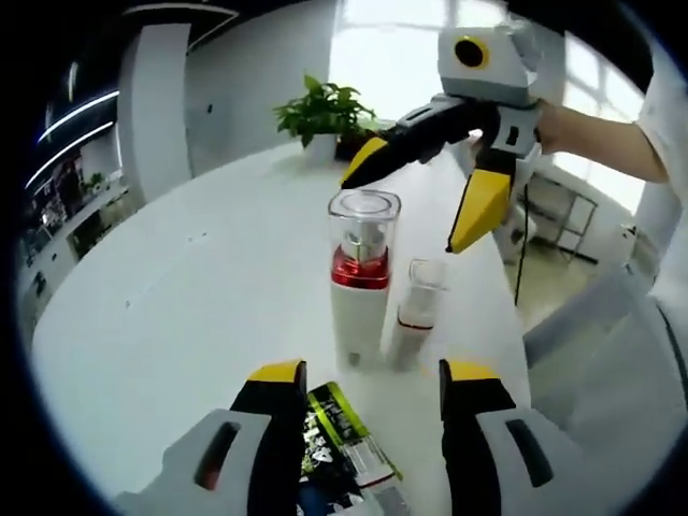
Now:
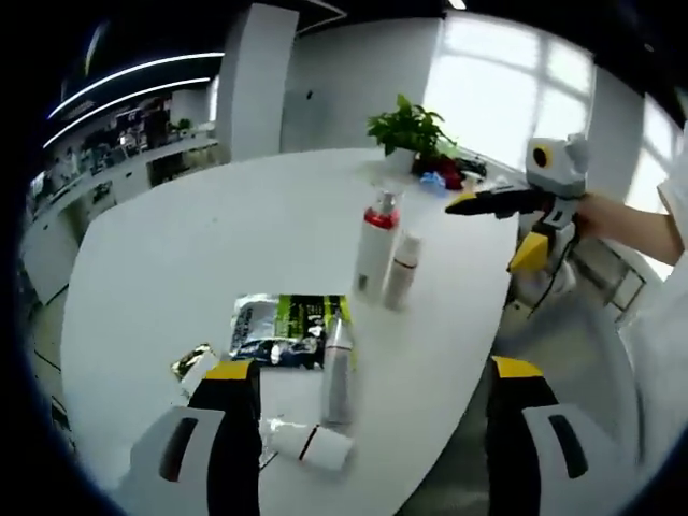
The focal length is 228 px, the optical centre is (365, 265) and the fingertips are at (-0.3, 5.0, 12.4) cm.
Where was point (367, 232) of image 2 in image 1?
[342, 293]
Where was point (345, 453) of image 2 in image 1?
out of view
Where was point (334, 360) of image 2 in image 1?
[376, 497]
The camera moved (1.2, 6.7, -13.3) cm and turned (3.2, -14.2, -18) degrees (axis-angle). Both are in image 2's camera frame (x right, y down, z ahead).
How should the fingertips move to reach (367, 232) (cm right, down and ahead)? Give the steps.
In image 1: (342, 293)
Lens distortion: small
With the camera's turn undone = (342, 293) rotated by (-3.2, 14.2, 18) degrees = (388, 306)
Shift in y = 306 − 232 = 74 px
Pixels from centre = 306 − 265 = 41 px
Depth = (focal length × move down − pixels from centre × move ahead) / shift = (228 × 6.7 − 41 × (-13.3)) / 74 = (1527.6 − (-545.3)) / 74 = 2072.9 / 74 = 28.0 cm
Right of the camera = (x − centre x) × depth / focal length = (367 − 365) × 28.0 / 228 = 0.2 cm
Down from the camera = (y − centre y) × depth / focal length = (232 − 265) × 28.0 / 228 = -4.1 cm
From the fingertips = (right, down, depth) − fingertips = (0.2, -4.1, 28.0) − (-0.3, 5.0, 12.4) = (0.5, -9.1, 15.6) cm
Between the fingers? no
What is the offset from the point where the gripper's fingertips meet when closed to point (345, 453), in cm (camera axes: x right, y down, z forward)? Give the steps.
In image 1: out of view, so can't triangulate
Estimated depth ≈ 14.3 cm
Right of the camera ≈ -1.7 cm
Down from the camera ≈ 15.9 cm
From the fingertips = (right, down, depth) − fingertips = (-1.7, 15.9, 14.3) − (-0.3, 5.0, 12.4) = (-1.4, 10.9, 1.9) cm
Between the fingers? no
